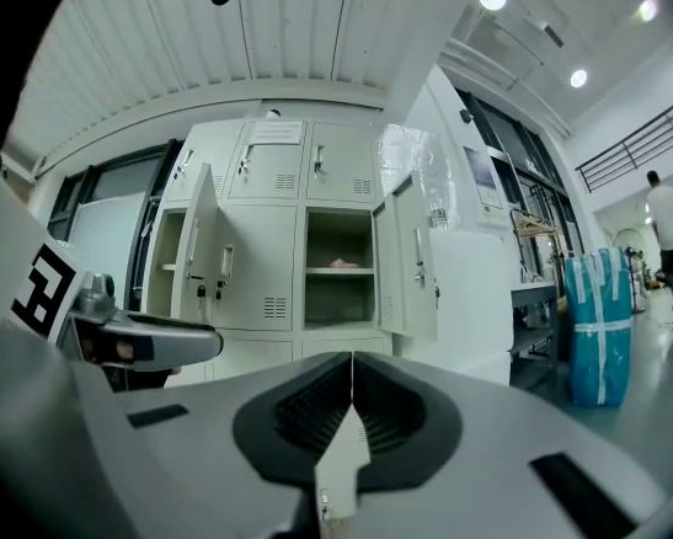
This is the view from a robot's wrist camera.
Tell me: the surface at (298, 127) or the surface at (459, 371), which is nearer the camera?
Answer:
The surface at (459, 371)
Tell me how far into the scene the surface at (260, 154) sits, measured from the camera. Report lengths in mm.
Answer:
643 millimeters
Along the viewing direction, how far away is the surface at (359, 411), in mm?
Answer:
99 millimeters
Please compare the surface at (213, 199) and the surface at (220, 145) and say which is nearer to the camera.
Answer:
The surface at (213, 199)
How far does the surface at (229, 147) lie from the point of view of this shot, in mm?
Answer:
636 millimeters
